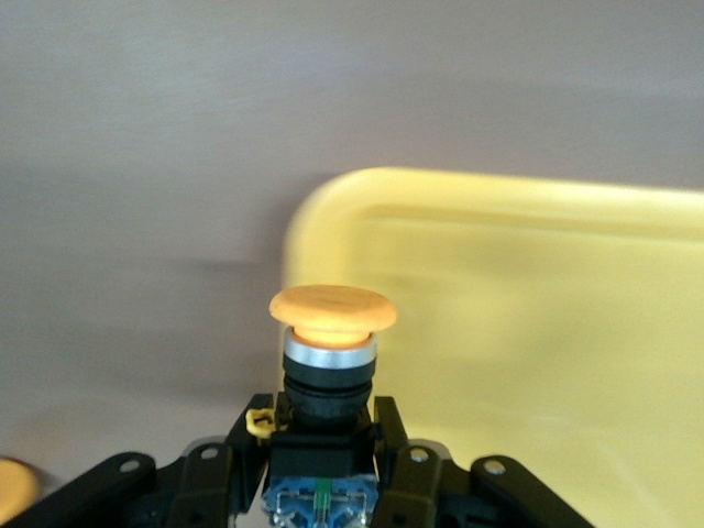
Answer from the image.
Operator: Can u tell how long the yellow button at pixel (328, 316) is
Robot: 3.7 cm
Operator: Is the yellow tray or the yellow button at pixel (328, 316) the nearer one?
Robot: the yellow button
